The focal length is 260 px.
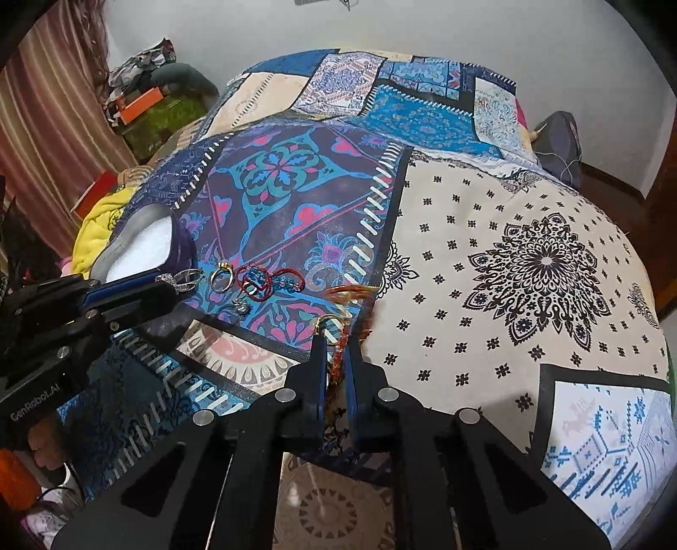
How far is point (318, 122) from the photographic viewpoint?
0.892 feet

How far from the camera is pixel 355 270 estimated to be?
6.73 inches

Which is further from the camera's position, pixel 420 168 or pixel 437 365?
pixel 420 168

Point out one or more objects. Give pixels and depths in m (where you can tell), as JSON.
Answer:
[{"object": "orange braided cord bracelet", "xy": [339, 359]}, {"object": "red string bracelet", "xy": [258, 281]}, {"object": "orange box", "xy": [139, 101], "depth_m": 0.929}, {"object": "patchwork bedspread", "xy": [507, 253], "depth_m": 0.136}]

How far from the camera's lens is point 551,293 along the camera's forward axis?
95 mm

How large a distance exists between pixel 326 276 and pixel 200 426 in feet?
0.414

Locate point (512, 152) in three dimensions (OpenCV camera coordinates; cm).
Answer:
(32.3, -22.7, 33.9)

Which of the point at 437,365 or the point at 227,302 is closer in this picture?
the point at 437,365

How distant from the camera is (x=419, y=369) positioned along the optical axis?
11.8 cm

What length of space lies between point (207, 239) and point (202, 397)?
0.436ft

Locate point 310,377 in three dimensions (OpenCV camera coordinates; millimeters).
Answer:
(-7, 35, 89)

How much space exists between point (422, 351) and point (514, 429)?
6.5cm

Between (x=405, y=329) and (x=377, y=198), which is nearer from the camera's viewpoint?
(x=405, y=329)

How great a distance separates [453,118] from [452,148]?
0.164m

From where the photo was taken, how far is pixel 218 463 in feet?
0.186

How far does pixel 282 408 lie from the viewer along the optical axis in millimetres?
72

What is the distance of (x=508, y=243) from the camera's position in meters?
0.142

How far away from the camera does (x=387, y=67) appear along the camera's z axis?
0.466 m
